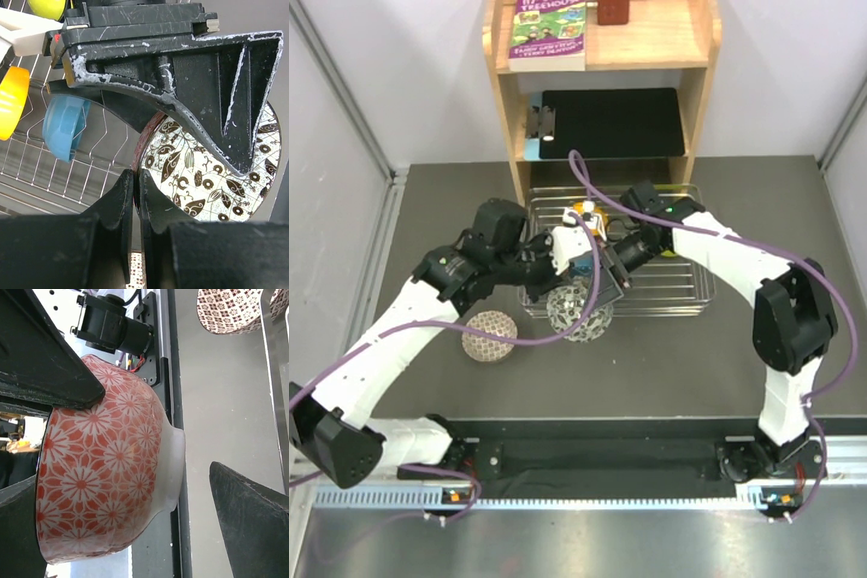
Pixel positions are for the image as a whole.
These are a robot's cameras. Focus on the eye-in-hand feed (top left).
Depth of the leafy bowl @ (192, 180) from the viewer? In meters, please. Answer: 0.171
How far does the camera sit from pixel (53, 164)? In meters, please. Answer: 0.405
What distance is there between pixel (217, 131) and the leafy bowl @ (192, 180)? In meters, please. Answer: 0.055
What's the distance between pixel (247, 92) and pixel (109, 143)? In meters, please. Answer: 0.290
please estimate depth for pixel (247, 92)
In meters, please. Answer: 0.129
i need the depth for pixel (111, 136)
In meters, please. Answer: 0.394
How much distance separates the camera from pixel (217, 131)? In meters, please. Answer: 0.127
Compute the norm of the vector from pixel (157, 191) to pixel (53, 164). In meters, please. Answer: 0.343
